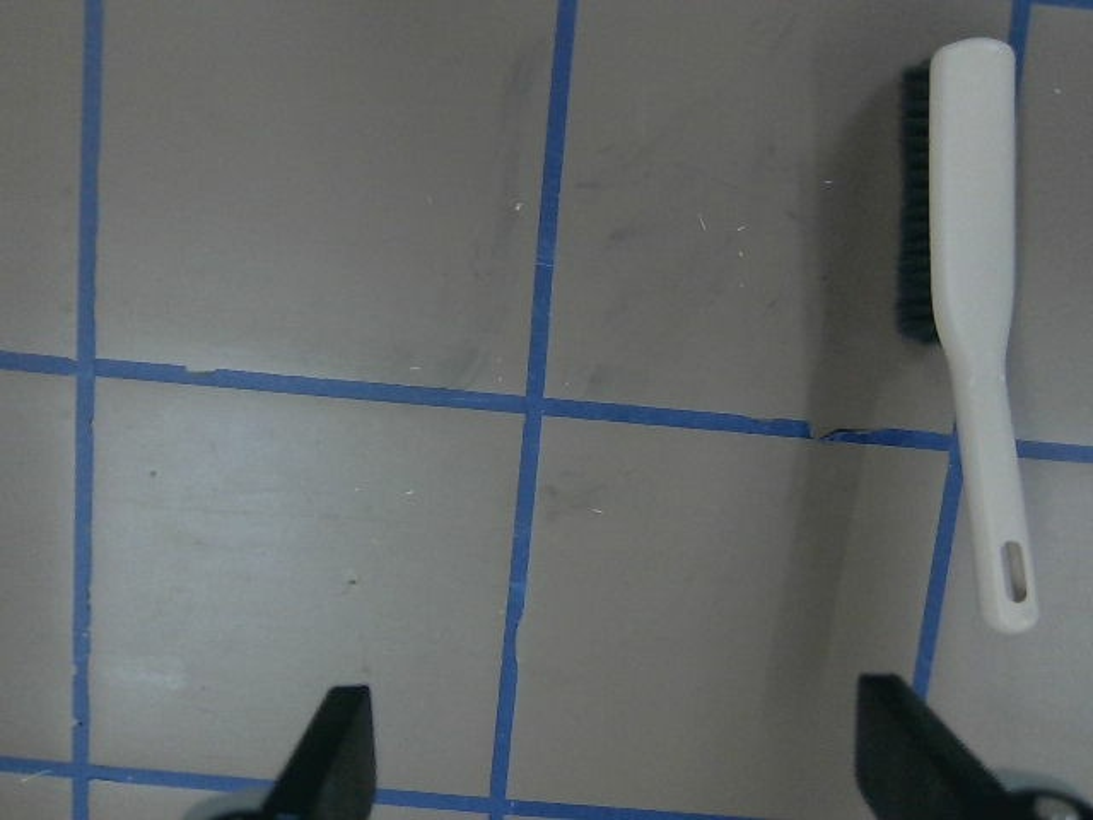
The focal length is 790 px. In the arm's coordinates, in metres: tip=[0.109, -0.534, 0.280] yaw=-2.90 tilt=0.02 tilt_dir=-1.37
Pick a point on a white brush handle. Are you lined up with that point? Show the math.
White brush handle: at (974, 127)
Where the gripper would land: (573, 479)
Gap right in the image ~ 0.189 m
Gap up in the image ~ 0.174 m
Image right, in the arm's axes = (cos(yaw), sin(yaw)) = (cos(-2.90), sin(-2.90)) = (-0.971, -0.239)
Image up, in the arm's axes = (-sin(yaw), cos(yaw)) = (0.239, -0.971)
Move = gap right * image right + gap up * image up = 0.189 * (-0.971, -0.239) + 0.174 * (0.239, -0.971) = (-0.142, -0.214) m
Target = tip + move = (0.109, -0.534) + (-0.142, -0.214) = (-0.033, -0.748) m
Distance to move = sqrt((-0.142)**2 + (-0.214)**2) = 0.257 m
Lined up (within 0.02 m)? 0.257 >= 0.02, so no
